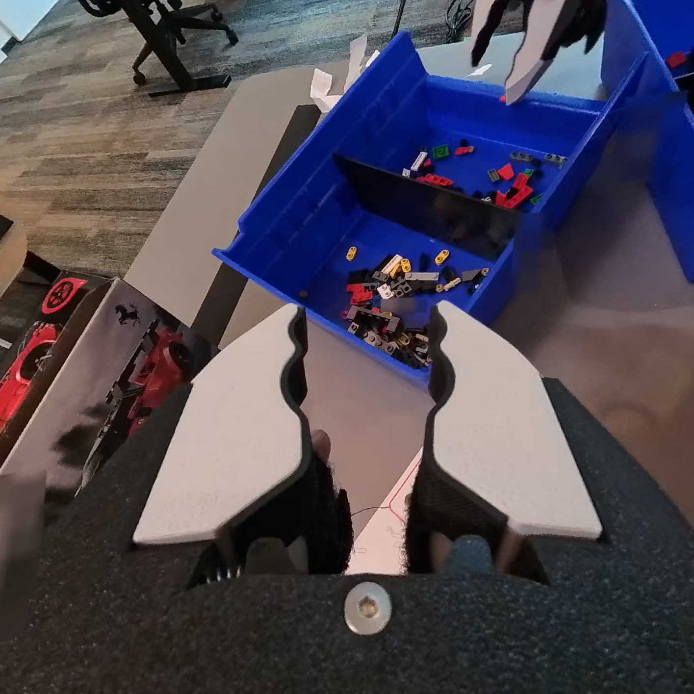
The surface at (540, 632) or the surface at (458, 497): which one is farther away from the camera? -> The surface at (458, 497).
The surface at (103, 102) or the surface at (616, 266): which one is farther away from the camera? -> The surface at (103, 102).
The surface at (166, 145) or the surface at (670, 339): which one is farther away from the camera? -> The surface at (166, 145).
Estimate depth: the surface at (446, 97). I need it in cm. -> 39.3 cm.
